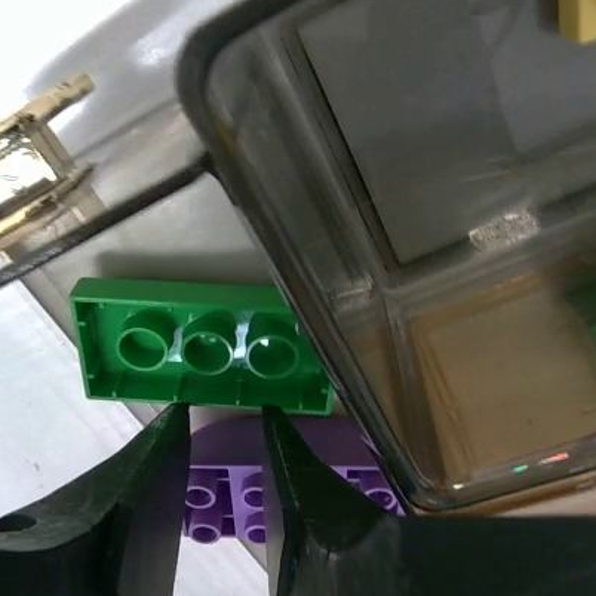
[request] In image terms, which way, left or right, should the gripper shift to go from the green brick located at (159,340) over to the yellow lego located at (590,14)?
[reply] Right.
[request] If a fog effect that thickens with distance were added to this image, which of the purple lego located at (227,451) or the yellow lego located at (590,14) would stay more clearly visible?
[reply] The yellow lego.
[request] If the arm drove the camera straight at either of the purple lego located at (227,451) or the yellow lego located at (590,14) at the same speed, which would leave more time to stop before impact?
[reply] The purple lego.
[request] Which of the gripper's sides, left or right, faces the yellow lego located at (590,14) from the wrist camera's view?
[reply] Right.
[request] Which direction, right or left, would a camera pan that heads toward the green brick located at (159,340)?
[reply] Left.
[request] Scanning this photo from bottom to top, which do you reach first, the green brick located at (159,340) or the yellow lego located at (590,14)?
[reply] The green brick.
